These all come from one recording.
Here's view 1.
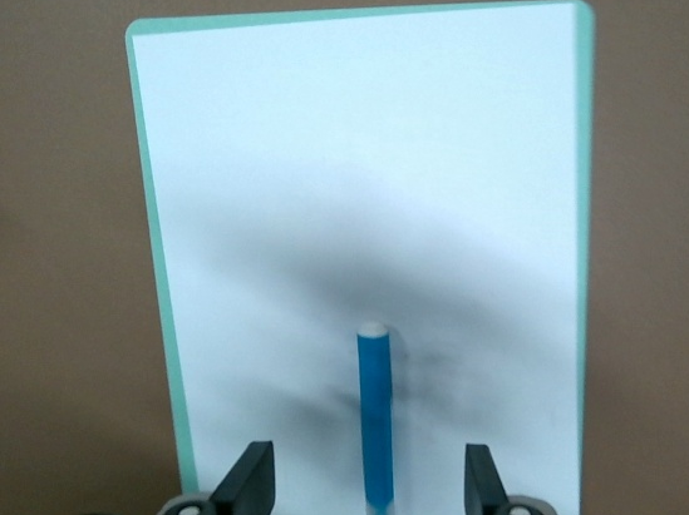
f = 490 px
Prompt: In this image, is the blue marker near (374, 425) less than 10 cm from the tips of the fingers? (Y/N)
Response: Y

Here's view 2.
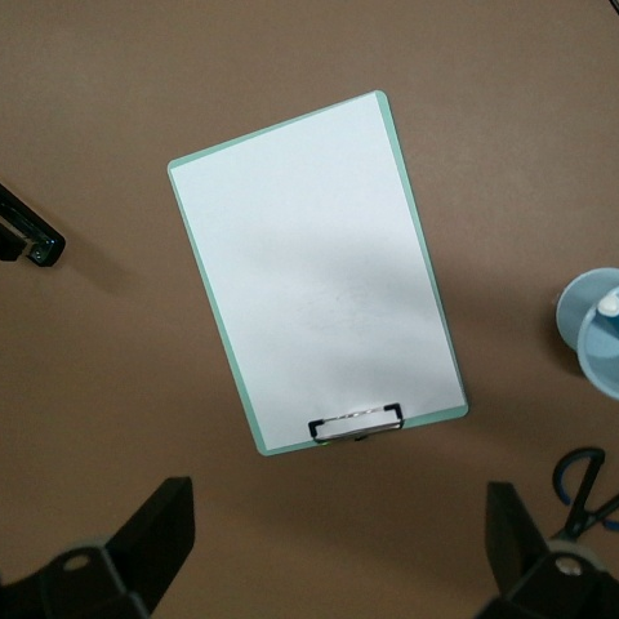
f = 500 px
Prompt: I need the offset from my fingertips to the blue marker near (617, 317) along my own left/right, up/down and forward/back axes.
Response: Right by 18.1 cm; up by 3.4 cm; forward by 18.8 cm

